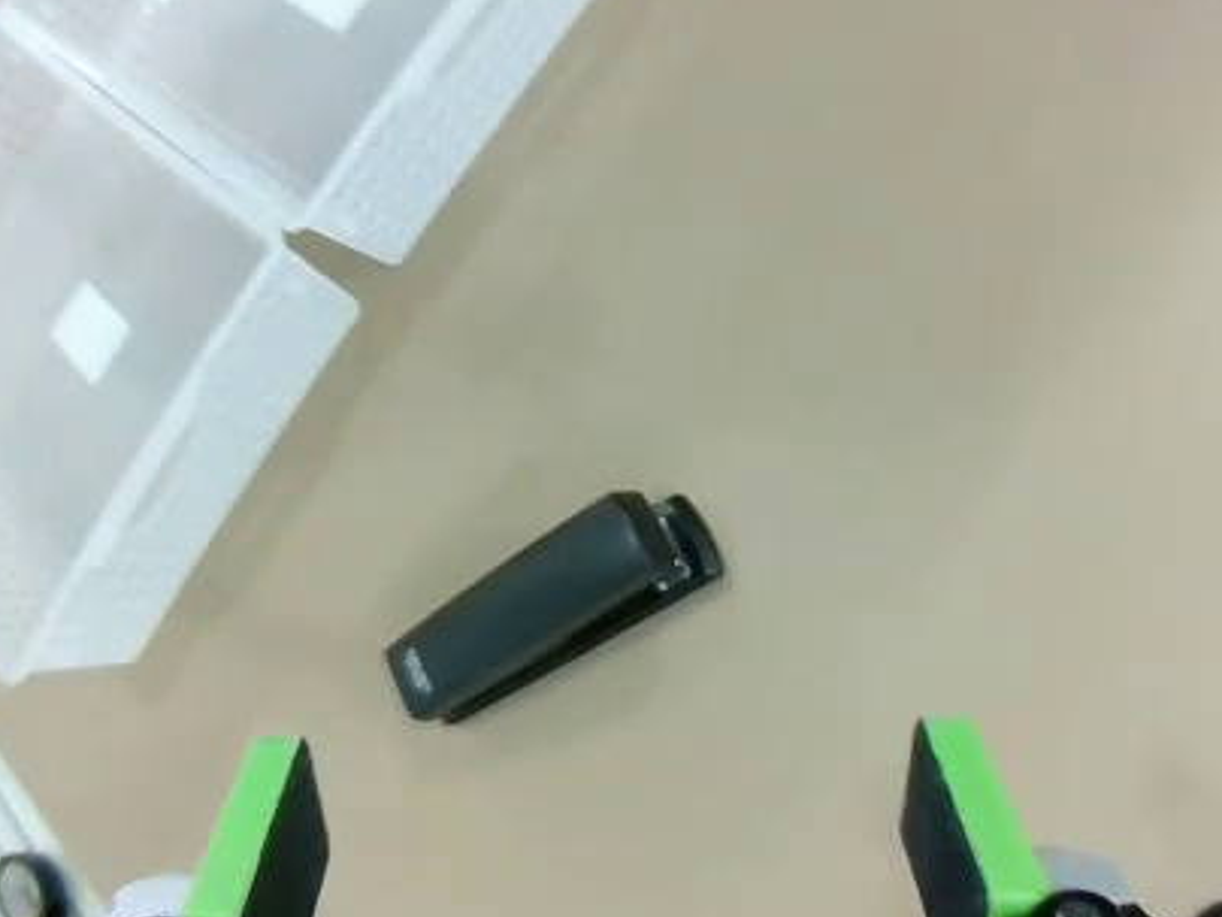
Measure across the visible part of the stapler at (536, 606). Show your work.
Physical span ≈ 11.9 cm
Edges: (397, 685), (697, 516)
Span in pixels = √((697 - 397)² + (685 - 516)²) = 344 px
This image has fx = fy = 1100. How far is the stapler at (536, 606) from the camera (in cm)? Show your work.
Depth = focal length · physical span / span in pixels = 1100 · 11.9 / 344 = 38.1 cm
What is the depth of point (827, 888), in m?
0.342
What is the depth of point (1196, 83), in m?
0.346
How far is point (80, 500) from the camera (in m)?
0.493
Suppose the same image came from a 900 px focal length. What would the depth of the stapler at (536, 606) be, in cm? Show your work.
Depth = focal length · physical span / span in pixels = 900 · 11.9 / 344 = 31.1 cm
